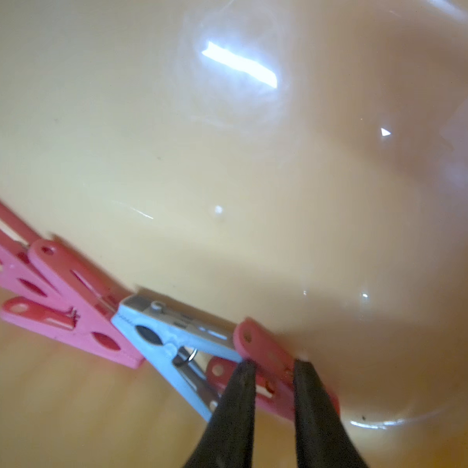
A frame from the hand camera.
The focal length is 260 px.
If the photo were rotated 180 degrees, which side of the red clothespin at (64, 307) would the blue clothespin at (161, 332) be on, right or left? left
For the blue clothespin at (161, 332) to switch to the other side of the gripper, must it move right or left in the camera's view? right
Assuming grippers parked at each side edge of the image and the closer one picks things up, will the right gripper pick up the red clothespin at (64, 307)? no
